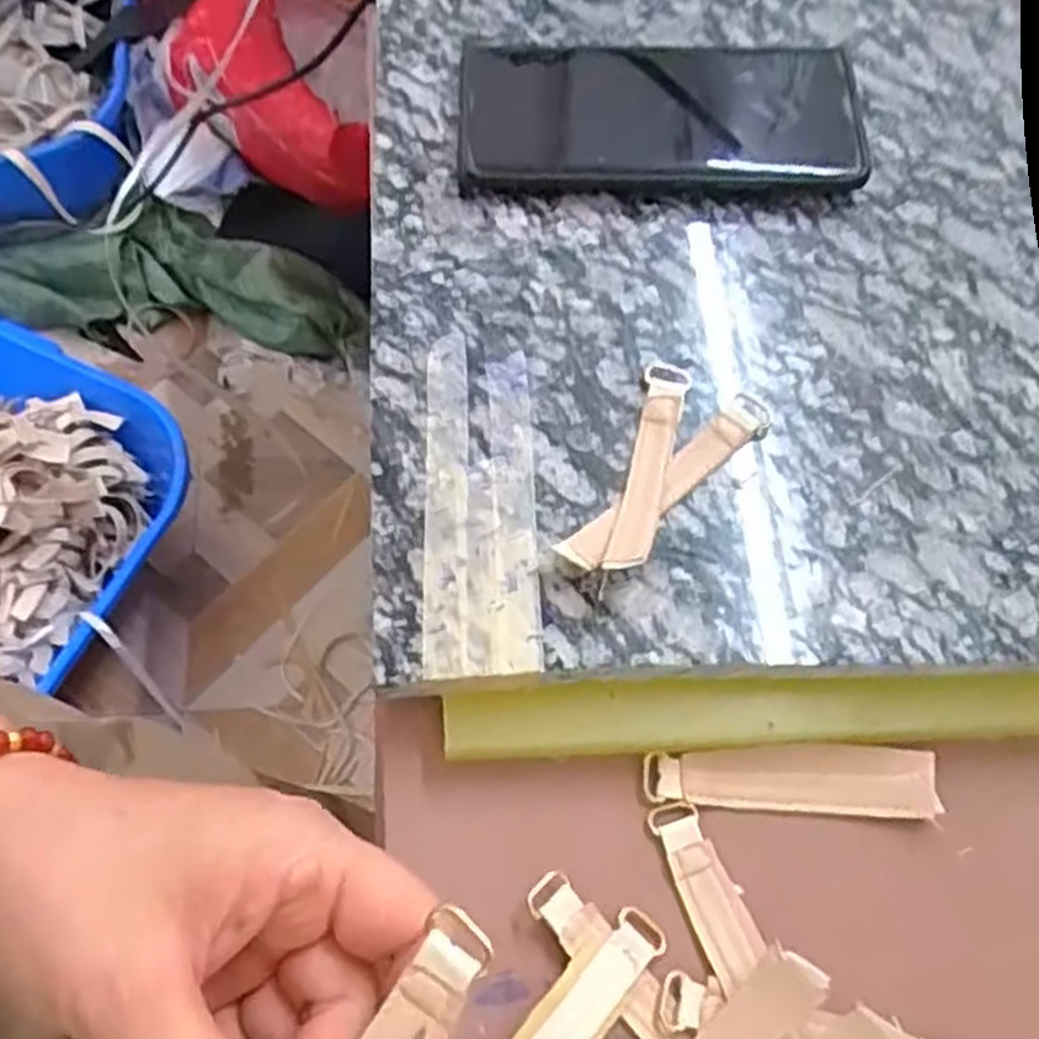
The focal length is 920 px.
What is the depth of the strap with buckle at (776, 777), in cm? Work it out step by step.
Edges: (642, 769), (936, 786)
Physical span across the view ≈ 10.0 cm
Span in pixels = sqrt((936 - 642)^2 + (786 - 769)^2) = 294 px
Distance = focal length * physical span / span in pixels = 920 * 10.0 / 294 = 31.3 cm
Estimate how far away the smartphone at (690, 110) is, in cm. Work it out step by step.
Edges: (458, 118), (863, 125)
Physical span across the view ≈ 16.6 cm
Span in pixels = sqrt((863 - 458)^2 + (125 - 118)^2) = 405 px
Distance = focal length * physical span / span in pixels = 920 * 16.6 / 405 = 37.7 cm
